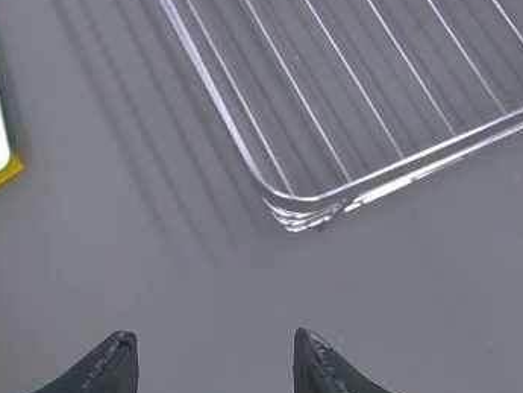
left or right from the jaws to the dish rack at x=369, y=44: right
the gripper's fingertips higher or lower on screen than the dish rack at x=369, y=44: lower
